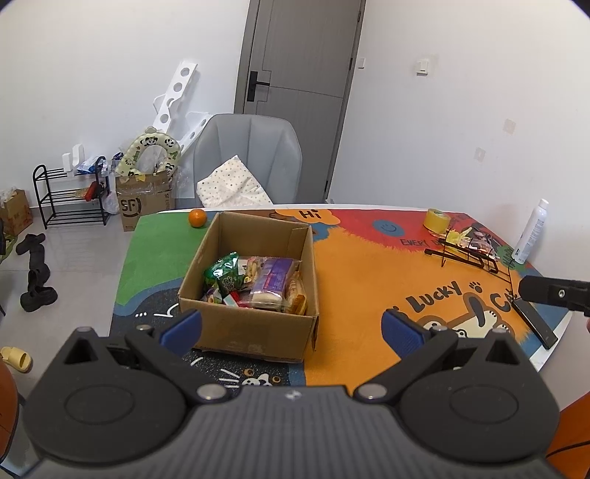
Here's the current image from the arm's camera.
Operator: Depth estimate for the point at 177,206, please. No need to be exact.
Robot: 194 cm.
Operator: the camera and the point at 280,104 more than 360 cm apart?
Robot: No.
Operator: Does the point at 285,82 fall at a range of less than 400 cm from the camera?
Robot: Yes.
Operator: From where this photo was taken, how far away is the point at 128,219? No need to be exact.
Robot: 169 cm.
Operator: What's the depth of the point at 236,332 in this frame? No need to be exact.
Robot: 30 cm.
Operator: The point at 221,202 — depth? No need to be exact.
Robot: 111 cm.
